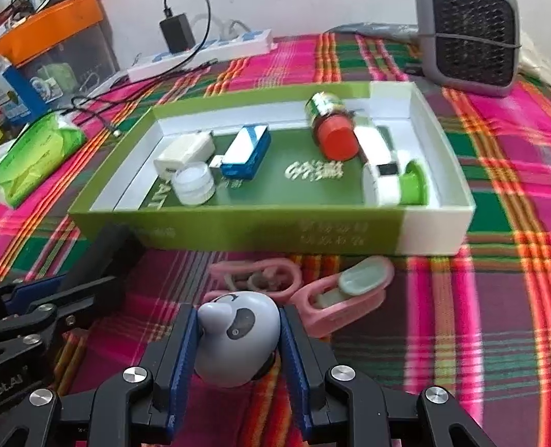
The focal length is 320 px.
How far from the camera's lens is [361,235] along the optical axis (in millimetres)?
153

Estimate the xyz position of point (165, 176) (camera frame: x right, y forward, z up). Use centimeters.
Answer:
(-8.6, 23.6, 3.8)

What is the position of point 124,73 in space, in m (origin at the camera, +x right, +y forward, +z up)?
(-0.326, 0.594, 0.344)

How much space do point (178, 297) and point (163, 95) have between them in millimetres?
330

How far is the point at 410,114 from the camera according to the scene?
0.243 metres

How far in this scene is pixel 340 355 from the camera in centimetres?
13.2

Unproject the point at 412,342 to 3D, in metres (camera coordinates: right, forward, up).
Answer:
(0.065, 0.130, -0.054)

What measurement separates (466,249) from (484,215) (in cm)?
3.4

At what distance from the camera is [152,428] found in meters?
0.060

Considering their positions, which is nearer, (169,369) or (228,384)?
(169,369)

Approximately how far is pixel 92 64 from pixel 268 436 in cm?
71.5

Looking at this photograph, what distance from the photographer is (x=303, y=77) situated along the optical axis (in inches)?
12.94

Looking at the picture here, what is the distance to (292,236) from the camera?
16.2 cm

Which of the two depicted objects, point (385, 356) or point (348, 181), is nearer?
point (385, 356)

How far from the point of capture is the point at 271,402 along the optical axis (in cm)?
12.1

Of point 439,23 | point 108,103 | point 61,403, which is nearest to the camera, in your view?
point 61,403

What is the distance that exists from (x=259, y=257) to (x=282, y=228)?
2.7cm

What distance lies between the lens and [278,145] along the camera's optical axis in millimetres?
247

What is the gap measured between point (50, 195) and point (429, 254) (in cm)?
34.4

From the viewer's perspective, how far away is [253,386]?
127 mm

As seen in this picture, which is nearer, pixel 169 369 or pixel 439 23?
pixel 169 369

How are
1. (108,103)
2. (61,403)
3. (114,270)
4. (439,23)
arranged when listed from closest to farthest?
(61,403), (114,270), (439,23), (108,103)

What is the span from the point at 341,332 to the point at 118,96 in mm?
506
